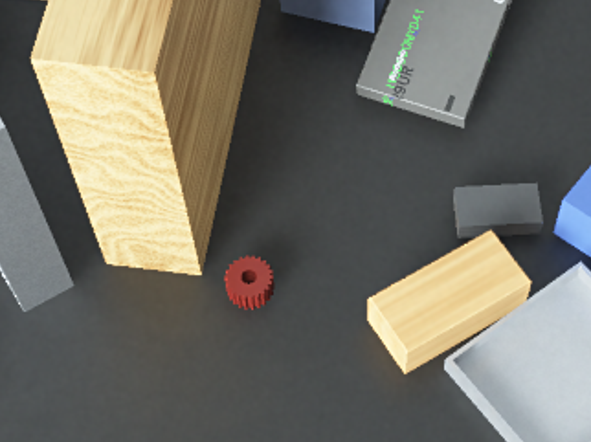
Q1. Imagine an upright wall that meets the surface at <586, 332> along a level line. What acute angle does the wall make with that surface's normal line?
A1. roughly 0°

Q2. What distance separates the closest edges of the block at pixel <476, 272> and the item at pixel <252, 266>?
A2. roughly 4.3 cm

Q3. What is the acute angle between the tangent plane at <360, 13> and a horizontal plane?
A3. roughly 90°

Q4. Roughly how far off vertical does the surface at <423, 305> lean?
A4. roughly 90°

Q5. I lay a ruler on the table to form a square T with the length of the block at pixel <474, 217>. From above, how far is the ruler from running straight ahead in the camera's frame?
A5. roughly 2°

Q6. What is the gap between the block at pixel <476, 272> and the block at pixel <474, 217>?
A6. roughly 0.9 cm

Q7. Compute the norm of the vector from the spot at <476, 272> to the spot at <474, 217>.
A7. roughly 3.6 cm

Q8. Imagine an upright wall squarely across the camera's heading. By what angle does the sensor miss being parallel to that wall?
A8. roughly 61°

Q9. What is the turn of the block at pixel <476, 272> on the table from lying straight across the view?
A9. roughly 31°

